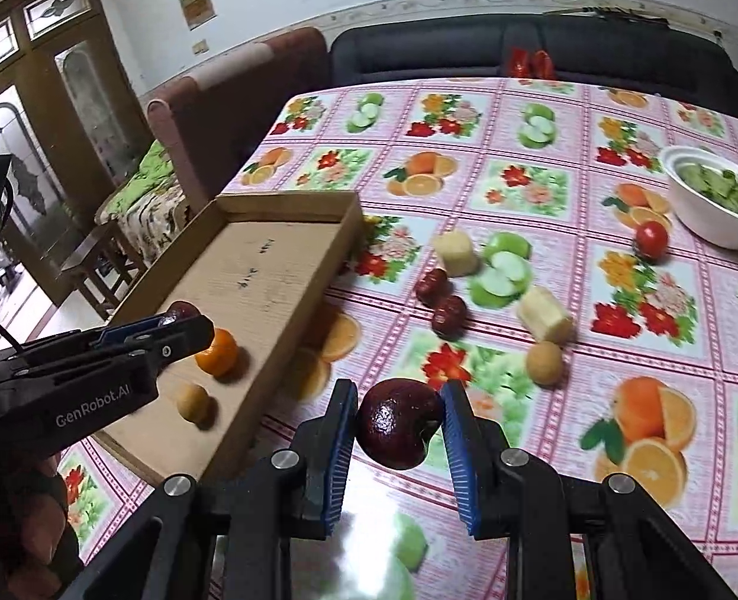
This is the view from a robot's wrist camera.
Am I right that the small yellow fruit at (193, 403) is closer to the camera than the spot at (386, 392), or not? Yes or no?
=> No.
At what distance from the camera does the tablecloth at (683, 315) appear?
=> 20.0cm.
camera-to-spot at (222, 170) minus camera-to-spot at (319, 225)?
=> 97.7cm.
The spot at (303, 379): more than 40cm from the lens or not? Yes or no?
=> No.
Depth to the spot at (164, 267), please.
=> 36.0cm.
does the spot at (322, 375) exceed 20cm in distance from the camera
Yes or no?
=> Yes.
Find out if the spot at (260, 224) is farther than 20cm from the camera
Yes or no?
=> Yes.
